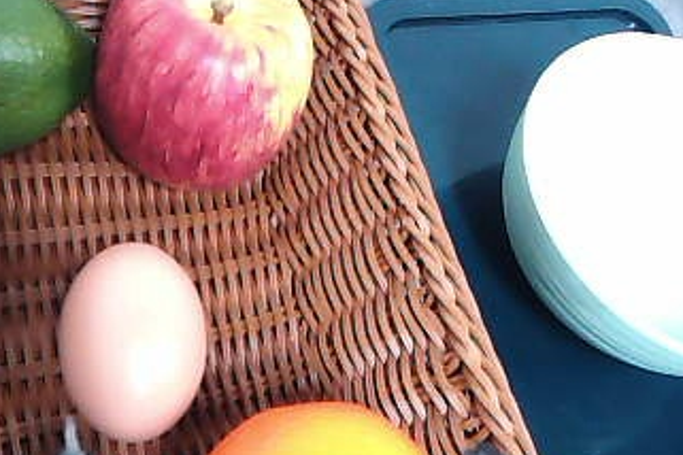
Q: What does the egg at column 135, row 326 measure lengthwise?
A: ~2.4 in
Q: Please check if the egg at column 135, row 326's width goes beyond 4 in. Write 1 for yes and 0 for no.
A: 0
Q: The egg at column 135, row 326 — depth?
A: ~11.0 in
